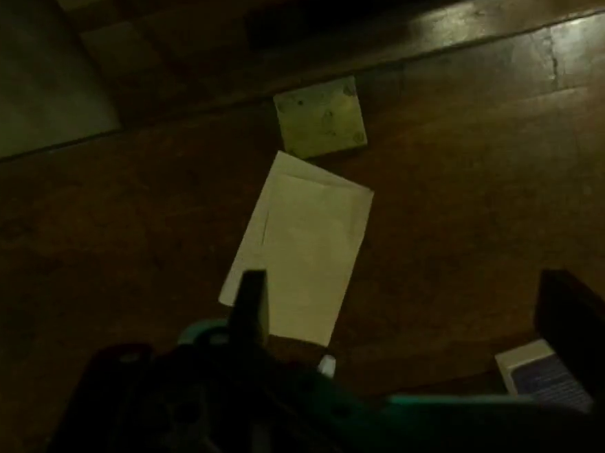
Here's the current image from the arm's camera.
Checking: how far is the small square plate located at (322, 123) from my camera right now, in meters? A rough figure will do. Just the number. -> 0.46
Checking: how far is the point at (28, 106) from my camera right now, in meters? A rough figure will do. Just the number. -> 0.78
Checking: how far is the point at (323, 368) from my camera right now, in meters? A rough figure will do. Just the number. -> 0.52
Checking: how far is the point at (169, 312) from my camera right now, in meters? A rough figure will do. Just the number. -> 0.53
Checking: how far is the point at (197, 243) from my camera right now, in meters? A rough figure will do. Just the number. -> 0.51
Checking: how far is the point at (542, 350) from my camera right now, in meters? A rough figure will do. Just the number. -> 0.50
